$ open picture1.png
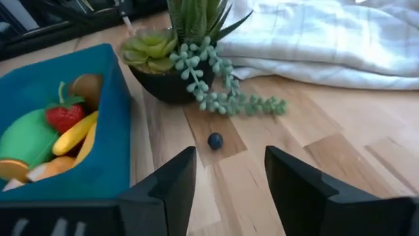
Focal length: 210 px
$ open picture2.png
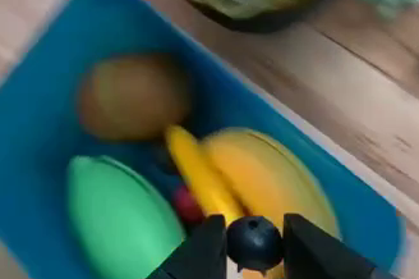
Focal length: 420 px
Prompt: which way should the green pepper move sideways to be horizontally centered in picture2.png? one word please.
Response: Right

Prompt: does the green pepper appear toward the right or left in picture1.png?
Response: Left

